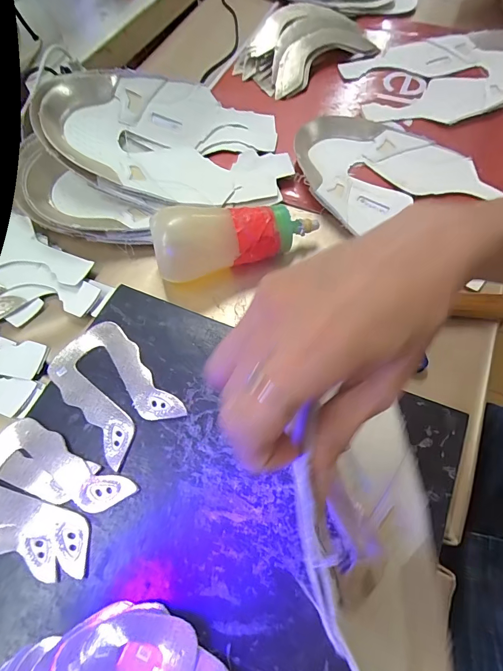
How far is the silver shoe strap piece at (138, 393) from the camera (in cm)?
29.6
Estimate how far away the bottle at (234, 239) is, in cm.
35.1
